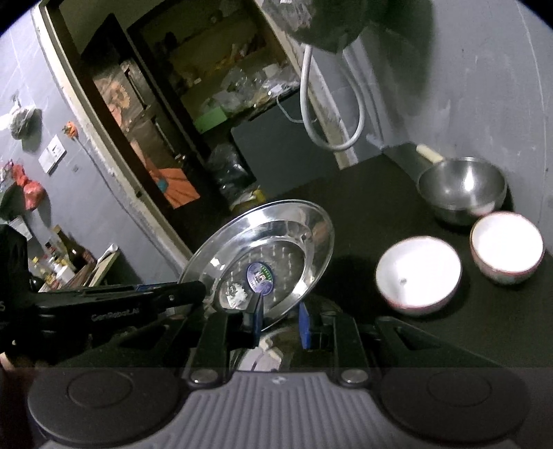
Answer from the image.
The distance from the camera to point column 406, row 62 is 31.6 centimetres.
Measured in 3D, the distance from point column 422, row 107 to point column 162, row 215 is 93.4 centimetres.
Point column 427, row 427 has a depth from the camera of 3.3 centimetres.
